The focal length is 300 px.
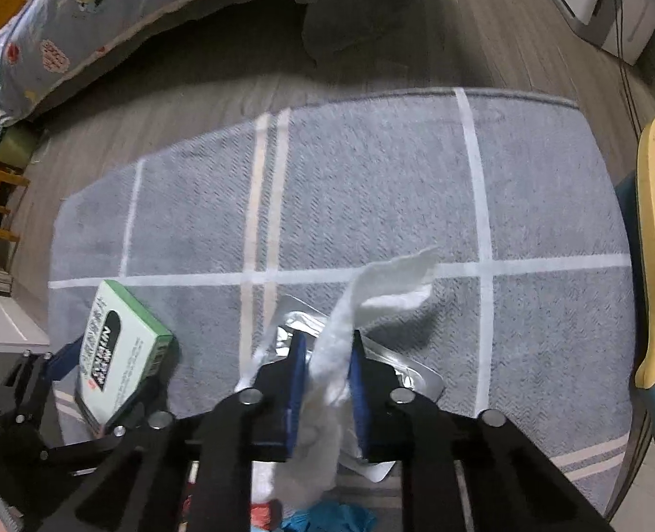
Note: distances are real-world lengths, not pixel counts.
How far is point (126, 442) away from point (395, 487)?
0.14 meters

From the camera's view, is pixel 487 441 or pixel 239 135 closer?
pixel 487 441

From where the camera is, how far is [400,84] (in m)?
0.42

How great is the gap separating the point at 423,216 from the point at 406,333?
6.1 cm

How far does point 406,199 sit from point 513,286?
0.07 m

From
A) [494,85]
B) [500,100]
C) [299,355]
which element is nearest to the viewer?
[299,355]

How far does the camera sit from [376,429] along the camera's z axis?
67 mm

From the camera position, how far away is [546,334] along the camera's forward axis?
0.12 metres

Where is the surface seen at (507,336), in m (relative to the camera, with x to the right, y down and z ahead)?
(0.092, 0.036, 0.129)

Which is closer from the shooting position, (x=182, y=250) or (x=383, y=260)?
(x=383, y=260)

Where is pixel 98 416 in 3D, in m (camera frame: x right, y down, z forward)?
(-0.174, 0.114, 0.152)

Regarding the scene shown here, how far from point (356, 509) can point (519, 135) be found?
23.5 centimetres

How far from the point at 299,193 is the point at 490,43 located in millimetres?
591

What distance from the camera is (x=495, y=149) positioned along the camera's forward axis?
0.473 feet

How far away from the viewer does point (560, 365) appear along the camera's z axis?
0.382 ft

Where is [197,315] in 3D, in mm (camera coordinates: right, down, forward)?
(-82, 31, 171)

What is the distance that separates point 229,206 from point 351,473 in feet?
0.58

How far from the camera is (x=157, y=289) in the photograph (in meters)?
0.18

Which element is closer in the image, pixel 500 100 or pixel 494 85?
pixel 500 100

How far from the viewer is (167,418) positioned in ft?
0.21

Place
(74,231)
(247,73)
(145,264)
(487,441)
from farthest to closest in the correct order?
(247,73), (74,231), (145,264), (487,441)

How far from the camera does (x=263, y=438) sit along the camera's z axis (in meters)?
0.06

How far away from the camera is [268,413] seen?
0.07 meters
